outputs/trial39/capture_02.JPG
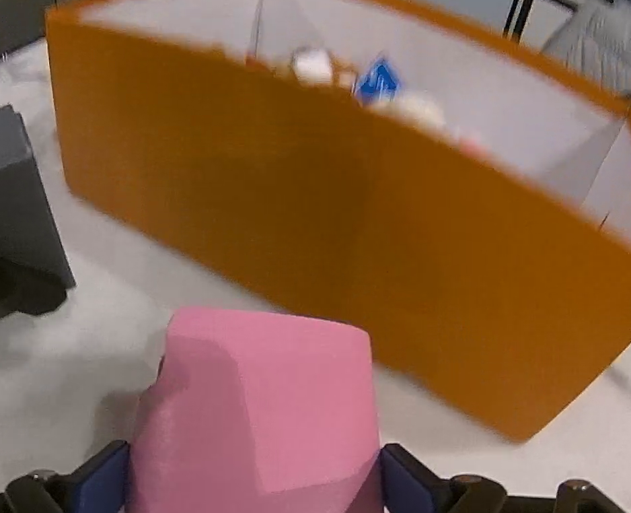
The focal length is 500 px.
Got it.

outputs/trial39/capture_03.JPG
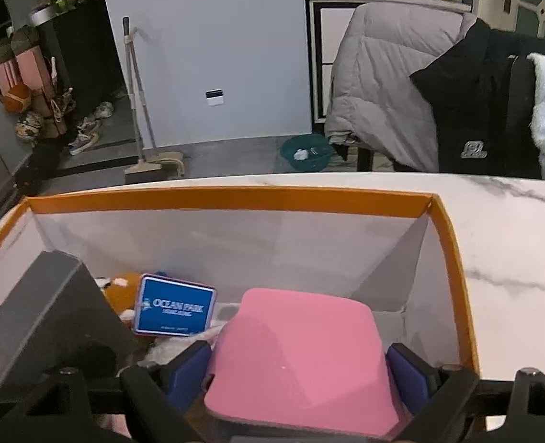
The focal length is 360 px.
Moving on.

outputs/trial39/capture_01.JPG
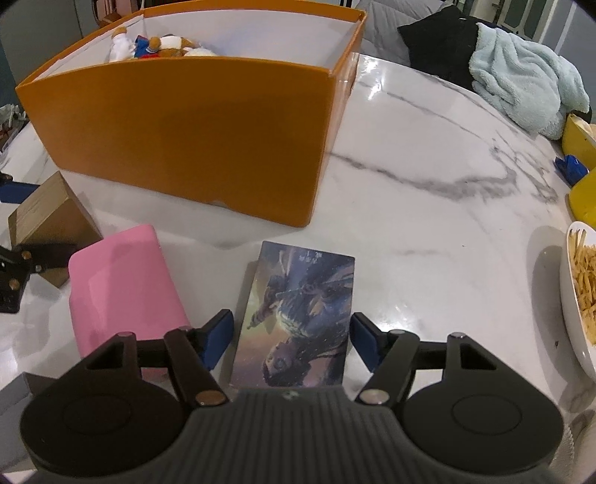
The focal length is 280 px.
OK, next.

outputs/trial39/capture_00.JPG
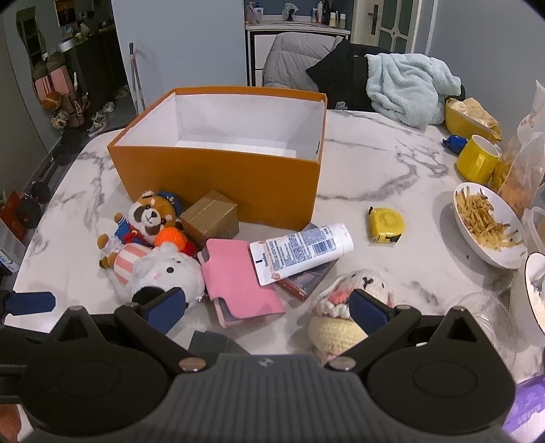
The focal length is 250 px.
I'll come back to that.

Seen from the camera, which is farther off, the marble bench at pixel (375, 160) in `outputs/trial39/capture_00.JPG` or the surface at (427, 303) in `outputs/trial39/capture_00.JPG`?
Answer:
The marble bench at pixel (375, 160) in `outputs/trial39/capture_00.JPG`
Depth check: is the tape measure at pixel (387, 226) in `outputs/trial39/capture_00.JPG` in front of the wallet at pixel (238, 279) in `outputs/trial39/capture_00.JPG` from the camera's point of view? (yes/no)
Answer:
No
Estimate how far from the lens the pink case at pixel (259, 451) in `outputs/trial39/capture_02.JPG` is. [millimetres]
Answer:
121mm
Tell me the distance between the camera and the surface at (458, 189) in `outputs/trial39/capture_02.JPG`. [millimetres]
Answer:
164mm
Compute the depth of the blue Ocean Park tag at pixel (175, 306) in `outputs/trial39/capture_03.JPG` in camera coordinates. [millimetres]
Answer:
224mm
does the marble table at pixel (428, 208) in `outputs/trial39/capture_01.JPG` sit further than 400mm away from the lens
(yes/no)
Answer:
No
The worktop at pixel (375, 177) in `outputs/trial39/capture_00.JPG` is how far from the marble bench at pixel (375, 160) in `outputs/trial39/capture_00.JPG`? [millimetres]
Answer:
56mm
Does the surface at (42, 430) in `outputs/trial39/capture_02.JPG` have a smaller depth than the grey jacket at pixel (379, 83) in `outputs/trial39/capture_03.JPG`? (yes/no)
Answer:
Yes
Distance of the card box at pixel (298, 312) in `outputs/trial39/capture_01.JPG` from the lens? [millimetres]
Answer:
131mm
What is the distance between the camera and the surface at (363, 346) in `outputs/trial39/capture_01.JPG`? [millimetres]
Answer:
114mm
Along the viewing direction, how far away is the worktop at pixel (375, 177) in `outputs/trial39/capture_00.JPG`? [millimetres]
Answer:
426mm
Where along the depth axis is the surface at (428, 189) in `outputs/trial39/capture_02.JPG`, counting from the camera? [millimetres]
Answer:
171mm
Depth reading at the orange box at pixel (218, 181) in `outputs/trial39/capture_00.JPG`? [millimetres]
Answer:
309mm
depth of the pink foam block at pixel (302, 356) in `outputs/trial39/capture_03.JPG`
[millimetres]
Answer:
124mm
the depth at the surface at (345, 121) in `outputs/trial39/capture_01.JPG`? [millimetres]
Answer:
273mm
